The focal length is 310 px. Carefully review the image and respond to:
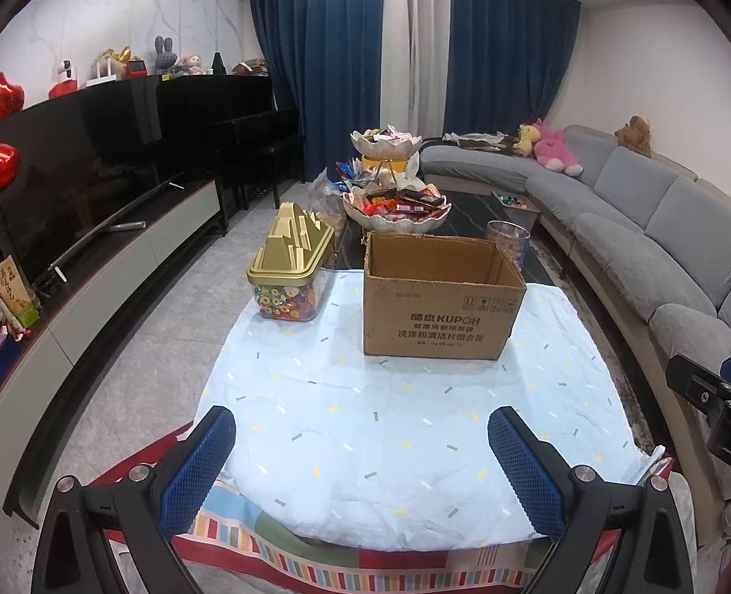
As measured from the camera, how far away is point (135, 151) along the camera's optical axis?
1.253m

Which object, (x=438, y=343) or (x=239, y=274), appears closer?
(x=438, y=343)

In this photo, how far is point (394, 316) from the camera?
0.439 metres

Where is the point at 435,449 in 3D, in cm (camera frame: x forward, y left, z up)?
(36.1, -9.2, -19.7)

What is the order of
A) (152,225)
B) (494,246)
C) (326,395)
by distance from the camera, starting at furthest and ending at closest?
(152,225) → (494,246) → (326,395)

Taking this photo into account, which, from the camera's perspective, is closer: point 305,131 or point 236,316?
point 236,316

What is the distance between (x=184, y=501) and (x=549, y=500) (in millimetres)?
101

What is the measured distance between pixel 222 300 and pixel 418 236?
3.563 feet

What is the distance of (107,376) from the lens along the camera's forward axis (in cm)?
89.9

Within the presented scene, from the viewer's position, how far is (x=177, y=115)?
137.3 cm

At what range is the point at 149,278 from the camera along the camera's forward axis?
1.175m

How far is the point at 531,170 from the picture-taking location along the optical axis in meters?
1.834

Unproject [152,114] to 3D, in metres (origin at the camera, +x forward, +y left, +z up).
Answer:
(1.288, 1.272, 1.146)

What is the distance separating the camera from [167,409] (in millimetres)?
831

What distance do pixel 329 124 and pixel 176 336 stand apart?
87.08 inches

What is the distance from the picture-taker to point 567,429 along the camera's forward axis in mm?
364

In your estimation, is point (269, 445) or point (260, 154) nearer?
point (269, 445)

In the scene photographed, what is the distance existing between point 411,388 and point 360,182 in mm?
856

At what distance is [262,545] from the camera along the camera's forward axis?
0.243 meters

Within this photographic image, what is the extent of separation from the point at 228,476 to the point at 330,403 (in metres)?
0.180

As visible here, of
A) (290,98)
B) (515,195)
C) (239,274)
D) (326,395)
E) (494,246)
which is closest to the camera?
(326,395)

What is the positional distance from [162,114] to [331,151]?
5.163 feet

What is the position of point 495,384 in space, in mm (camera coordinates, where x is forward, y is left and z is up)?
(445, -207, -135)
